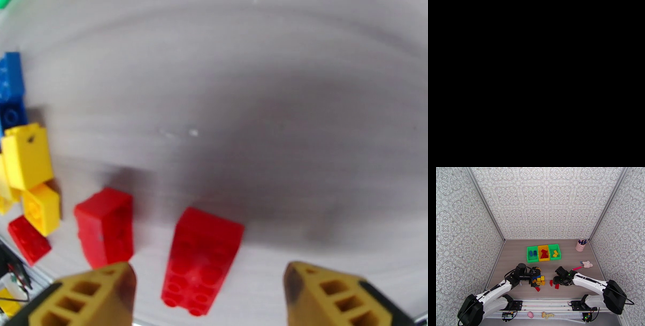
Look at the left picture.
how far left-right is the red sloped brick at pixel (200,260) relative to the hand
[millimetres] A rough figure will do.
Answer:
8 to the left
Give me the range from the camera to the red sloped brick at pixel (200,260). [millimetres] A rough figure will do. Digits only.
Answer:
99
